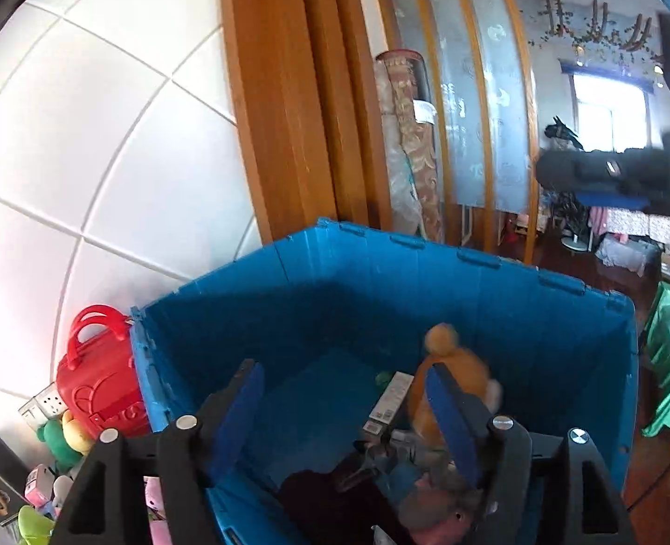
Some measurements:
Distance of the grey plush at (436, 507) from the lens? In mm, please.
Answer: 215 millimetres
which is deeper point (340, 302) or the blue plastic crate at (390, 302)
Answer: point (340, 302)
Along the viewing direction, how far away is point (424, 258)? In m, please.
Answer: 0.394 metres
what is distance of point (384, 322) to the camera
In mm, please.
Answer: 499 millimetres
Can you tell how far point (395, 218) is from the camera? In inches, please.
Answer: 39.4 inches
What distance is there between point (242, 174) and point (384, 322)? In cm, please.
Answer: 52.9 centimetres
